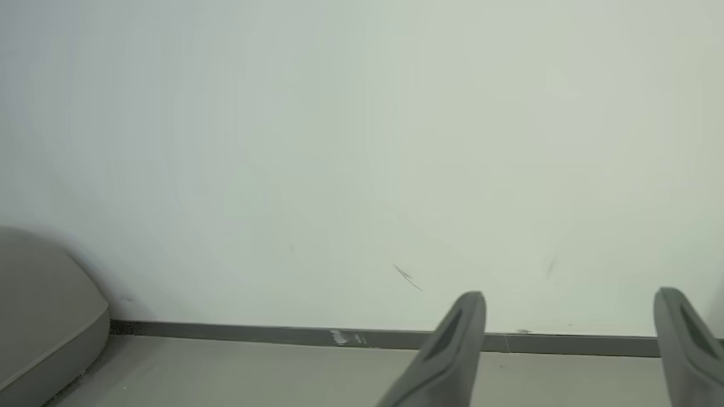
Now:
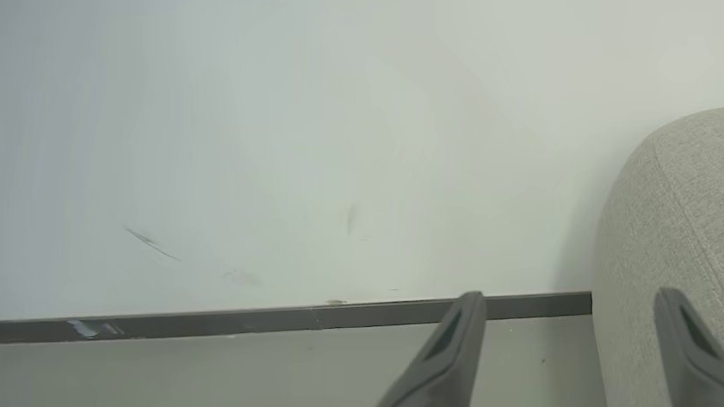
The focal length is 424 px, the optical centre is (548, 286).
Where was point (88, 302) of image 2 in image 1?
[347, 318]
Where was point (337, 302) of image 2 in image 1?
[524, 331]
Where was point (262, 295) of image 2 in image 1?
hidden
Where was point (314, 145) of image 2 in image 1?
[539, 216]
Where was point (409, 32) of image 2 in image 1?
[622, 141]
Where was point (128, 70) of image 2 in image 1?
[431, 165]
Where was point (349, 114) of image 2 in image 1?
[568, 195]
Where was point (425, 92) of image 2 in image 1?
[625, 180]
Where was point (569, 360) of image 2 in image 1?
hidden
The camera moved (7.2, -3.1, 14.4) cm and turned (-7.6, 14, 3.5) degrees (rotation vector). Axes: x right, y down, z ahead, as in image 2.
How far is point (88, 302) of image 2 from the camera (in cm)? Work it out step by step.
In image 1: (347, 318)
Lens distortion: too large to triangulate
Estimated depth ≈ 56.1 cm
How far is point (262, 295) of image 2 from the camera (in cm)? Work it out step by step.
In image 1: hidden, so can't triangulate
Estimated depth ≈ 57.4 cm
